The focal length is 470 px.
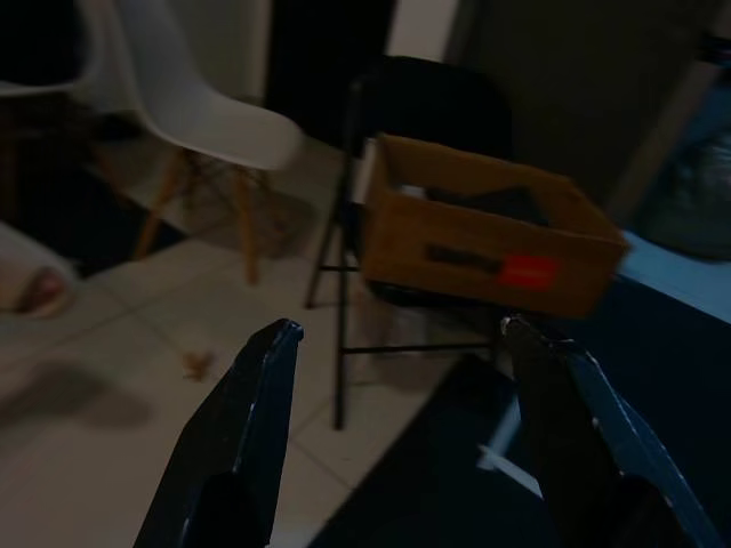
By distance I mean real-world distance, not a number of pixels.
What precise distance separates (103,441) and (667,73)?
1346 mm

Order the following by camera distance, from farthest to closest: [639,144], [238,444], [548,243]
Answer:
[639,144] → [548,243] → [238,444]

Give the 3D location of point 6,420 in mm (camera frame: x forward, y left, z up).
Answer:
(902, 711, -293)

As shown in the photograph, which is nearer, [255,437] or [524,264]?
[255,437]

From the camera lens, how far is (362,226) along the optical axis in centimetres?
91.8

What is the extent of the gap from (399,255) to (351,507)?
499 mm

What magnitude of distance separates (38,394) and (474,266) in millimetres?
918

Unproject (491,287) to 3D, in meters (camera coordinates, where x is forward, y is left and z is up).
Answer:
(0.847, -0.218, -0.030)

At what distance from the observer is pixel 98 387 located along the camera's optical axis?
1.00m

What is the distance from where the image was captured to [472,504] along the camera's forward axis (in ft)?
3.09

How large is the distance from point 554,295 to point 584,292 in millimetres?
55

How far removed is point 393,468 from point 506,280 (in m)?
0.46

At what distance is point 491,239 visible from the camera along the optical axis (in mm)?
797

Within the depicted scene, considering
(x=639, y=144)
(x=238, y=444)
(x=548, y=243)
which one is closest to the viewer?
(x=238, y=444)

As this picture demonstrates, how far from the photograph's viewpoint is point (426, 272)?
2.734 ft

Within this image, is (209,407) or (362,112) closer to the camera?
(209,407)

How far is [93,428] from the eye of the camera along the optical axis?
922 mm

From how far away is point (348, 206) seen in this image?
1.00m

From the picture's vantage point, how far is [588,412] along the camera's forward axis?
73mm

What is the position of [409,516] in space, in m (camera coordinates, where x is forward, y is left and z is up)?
(0.900, -0.073, -0.477)

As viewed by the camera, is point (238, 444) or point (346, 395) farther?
point (346, 395)

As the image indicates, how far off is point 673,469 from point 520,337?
0.04 metres

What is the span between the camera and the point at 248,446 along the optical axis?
71mm
